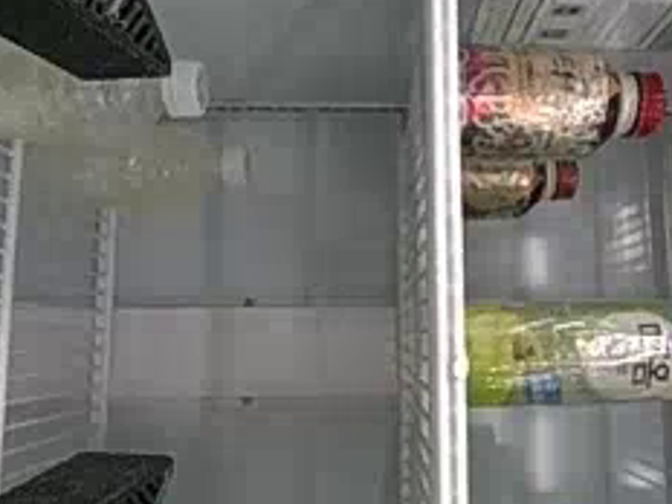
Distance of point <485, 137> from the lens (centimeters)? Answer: 33.7 cm from the camera.
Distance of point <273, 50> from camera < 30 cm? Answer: No
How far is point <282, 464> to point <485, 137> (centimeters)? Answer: That's roughly 39.7 cm.
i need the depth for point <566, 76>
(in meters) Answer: I'd estimate 0.325 m.
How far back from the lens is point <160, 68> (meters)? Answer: Its depth is about 0.184 m.
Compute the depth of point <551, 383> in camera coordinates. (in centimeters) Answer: Point <551, 383> sits about 31.5 cm away.
